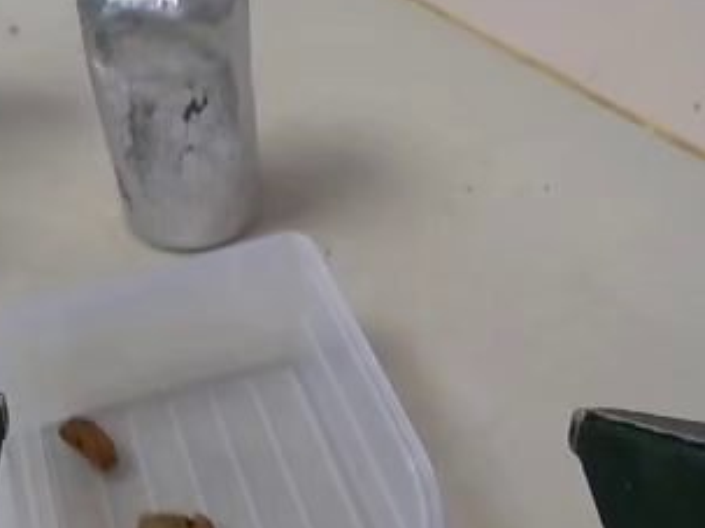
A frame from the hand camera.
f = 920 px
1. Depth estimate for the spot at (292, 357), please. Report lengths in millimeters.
296 mm.
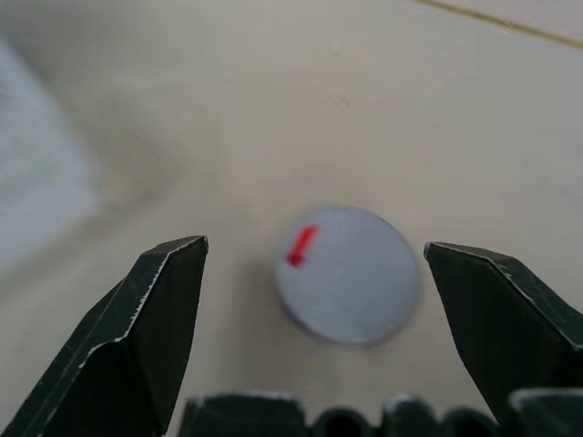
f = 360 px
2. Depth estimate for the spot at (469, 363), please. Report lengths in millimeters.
81 mm.
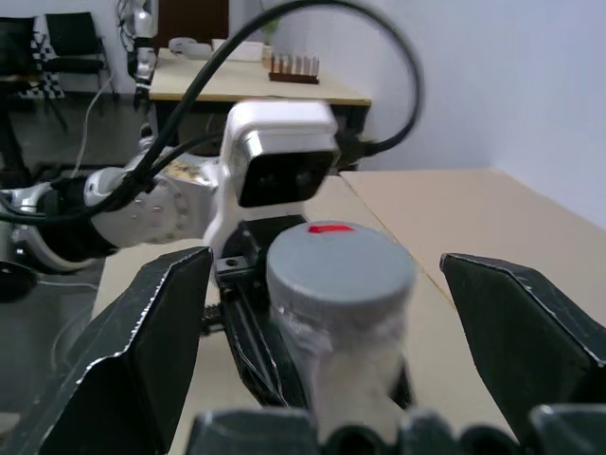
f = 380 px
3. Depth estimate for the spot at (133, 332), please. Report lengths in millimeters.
61 mm.
